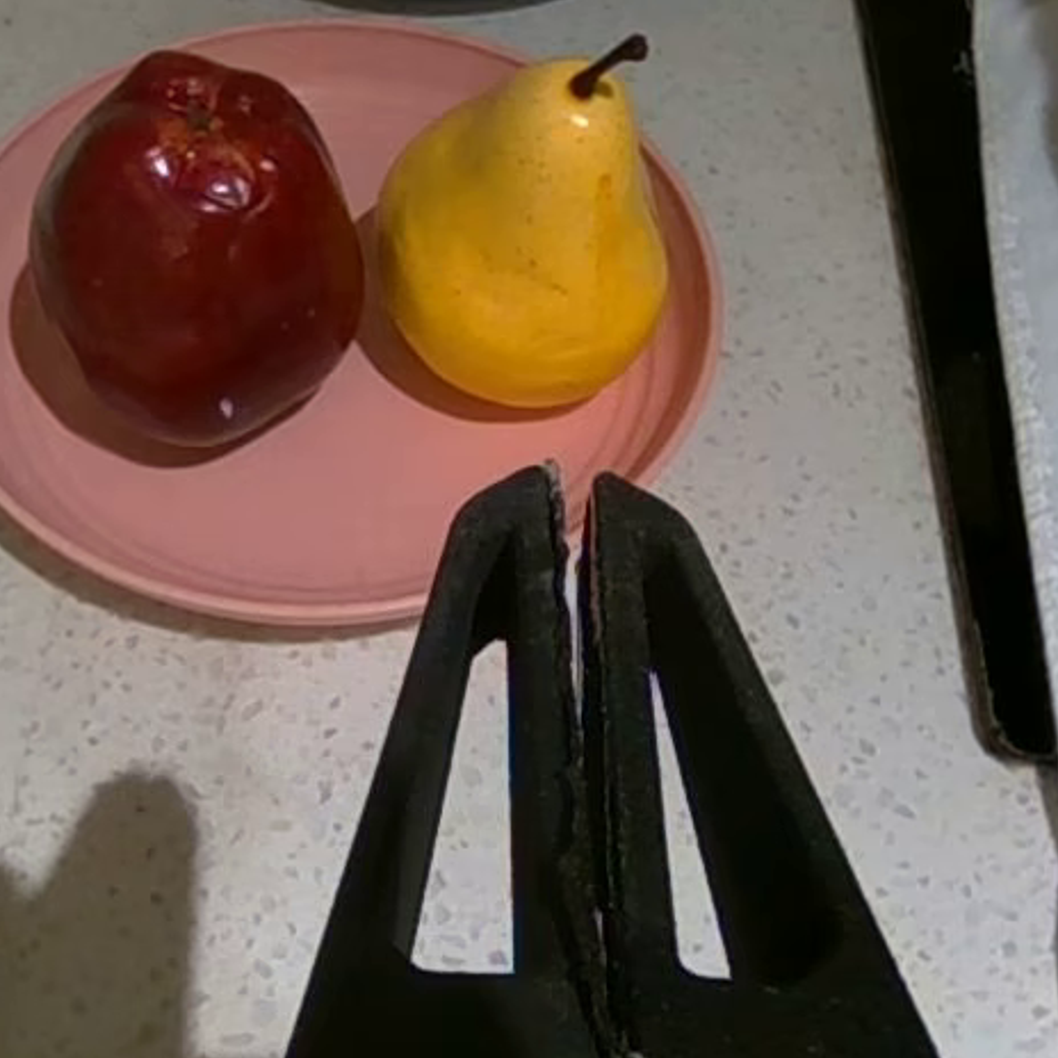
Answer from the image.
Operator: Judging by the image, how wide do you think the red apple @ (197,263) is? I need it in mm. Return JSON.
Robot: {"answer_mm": 70}
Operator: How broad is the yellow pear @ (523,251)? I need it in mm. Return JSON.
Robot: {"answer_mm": 63}
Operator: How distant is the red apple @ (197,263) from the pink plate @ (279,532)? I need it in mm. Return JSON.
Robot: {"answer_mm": 71}
